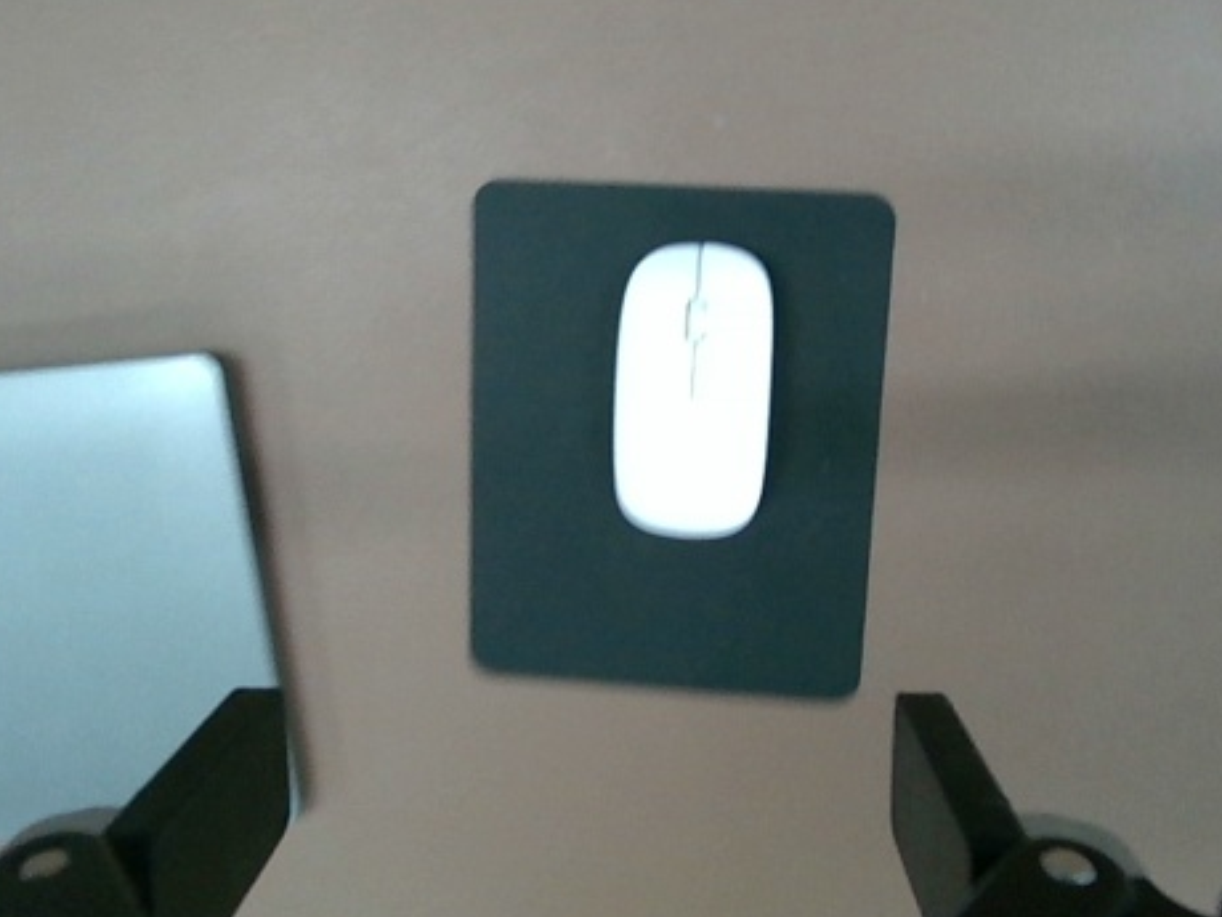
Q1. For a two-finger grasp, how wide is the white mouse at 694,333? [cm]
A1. 5.8

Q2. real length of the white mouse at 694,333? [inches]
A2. 4.5

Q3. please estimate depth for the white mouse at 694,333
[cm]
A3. 38.3

